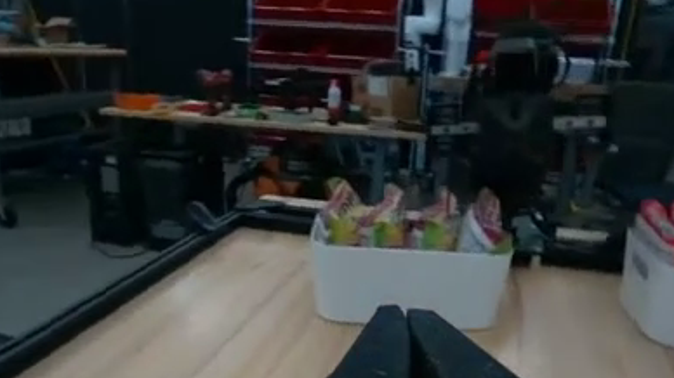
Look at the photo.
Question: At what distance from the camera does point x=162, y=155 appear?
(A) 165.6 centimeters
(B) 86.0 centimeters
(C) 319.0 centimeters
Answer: (C) 319.0 centimeters

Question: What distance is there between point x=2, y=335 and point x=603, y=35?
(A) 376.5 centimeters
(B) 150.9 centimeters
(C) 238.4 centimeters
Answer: (A) 376.5 centimeters

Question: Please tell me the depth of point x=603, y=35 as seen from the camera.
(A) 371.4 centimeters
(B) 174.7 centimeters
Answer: (A) 371.4 centimeters

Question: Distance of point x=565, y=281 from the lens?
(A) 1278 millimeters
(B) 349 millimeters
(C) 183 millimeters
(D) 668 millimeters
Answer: (D) 668 millimeters

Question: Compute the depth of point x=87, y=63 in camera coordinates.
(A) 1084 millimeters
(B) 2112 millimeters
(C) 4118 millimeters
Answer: (C) 4118 millimeters

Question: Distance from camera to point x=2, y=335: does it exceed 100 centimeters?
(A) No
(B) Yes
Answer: (B) Yes

